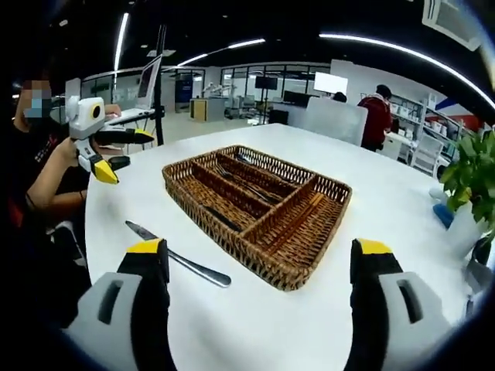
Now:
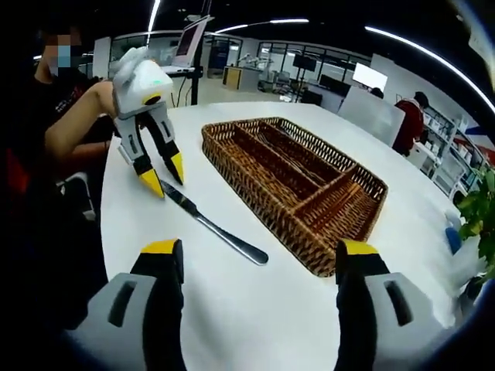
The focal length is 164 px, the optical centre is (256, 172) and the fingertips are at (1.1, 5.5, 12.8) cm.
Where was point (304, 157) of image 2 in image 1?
[261, 179]
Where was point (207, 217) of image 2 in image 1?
[172, 249]
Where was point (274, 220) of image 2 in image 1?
[230, 245]
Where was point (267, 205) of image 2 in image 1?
[220, 233]
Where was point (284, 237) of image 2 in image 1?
[242, 259]
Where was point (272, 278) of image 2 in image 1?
[237, 297]
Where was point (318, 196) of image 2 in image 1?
[271, 216]
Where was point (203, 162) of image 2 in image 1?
[168, 201]
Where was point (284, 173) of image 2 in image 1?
[239, 199]
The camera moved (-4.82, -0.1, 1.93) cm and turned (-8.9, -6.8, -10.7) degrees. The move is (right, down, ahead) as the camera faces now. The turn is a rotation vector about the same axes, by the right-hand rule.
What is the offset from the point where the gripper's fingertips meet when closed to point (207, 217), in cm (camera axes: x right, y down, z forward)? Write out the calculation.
In image 1: (172, 249)
Lens distortion: too large to triangulate
Depth by eye ≈ 21.5 cm
Right of the camera ≈ -6.7 cm
Down from the camera ≈ 6.3 cm
Offset = (right, down, depth) − fingertips = (-6.7, 6.3, 21.5) − (1.1, 5.5, 12.8) = (-7.8, 0.8, 8.7) cm
If I closed now, would that point be between the fingertips? no
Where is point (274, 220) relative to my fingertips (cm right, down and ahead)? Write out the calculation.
In image 1: (230, 245)
Lens distortion: too large to triangulate
Depth by eye ≈ 20.2 cm
Right of the camera ≈ 2.4 cm
Down from the camera ≈ 6.1 cm
Offset = (right, down, depth) − fingertips = (2.4, 6.1, 20.2) − (1.1, 5.5, 12.8) = (1.3, 0.6, 7.4) cm
If I closed now, would that point be between the fingertips? no
